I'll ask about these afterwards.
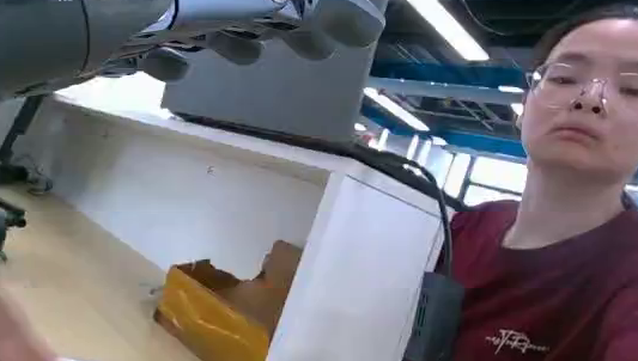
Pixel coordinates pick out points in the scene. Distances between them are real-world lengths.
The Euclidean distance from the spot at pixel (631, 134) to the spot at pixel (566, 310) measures 22 centimetres.
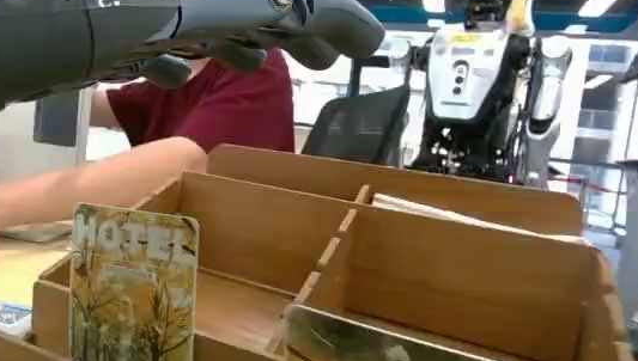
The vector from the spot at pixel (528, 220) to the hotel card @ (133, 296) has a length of 17 centimetres.
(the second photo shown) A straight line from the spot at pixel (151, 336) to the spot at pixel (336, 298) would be 9 centimetres long.
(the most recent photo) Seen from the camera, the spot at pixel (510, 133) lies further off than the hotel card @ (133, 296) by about 152 centimetres.
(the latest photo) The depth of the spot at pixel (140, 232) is 16 centimetres.
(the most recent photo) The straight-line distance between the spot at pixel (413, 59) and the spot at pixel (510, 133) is 39 centimetres.
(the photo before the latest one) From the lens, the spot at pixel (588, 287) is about 64 centimetres away.
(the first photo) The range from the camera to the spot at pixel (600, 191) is 67 centimetres.
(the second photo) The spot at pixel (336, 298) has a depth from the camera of 22 centimetres.
